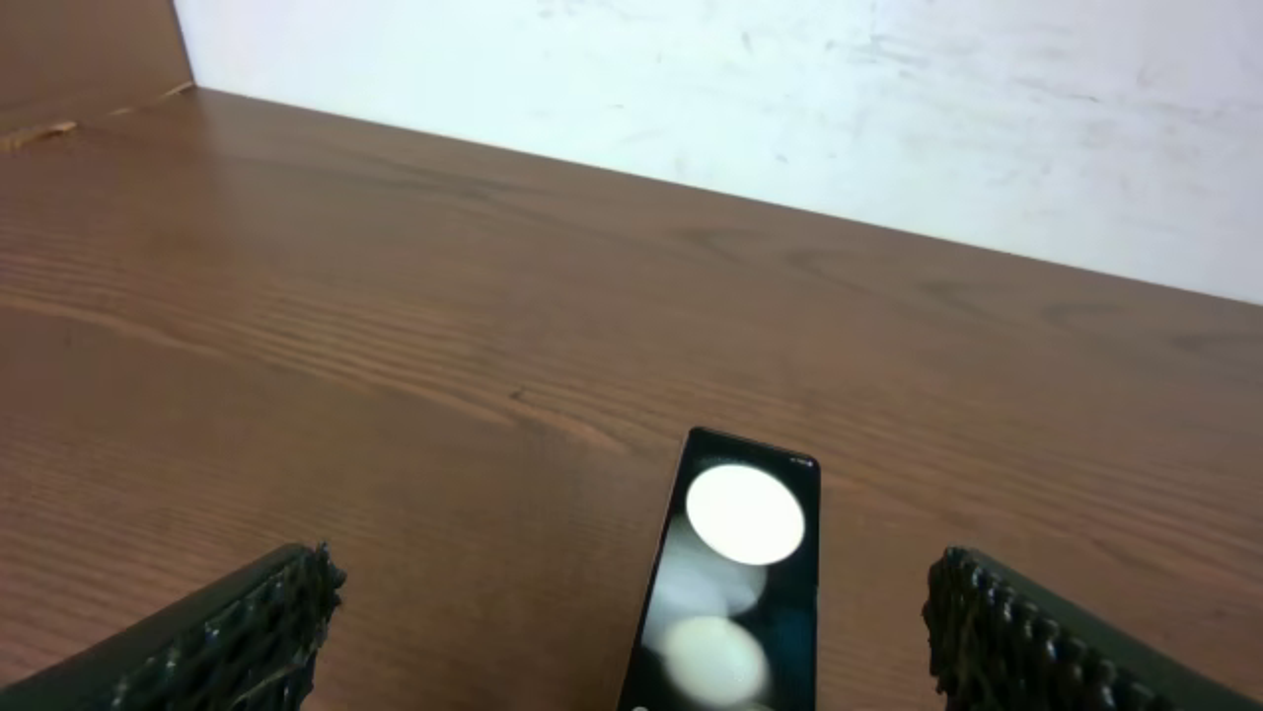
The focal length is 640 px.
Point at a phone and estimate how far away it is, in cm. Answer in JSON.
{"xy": [725, 632], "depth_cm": 24.9}
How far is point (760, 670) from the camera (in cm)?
23.9
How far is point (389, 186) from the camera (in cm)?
52.3
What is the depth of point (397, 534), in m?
0.272
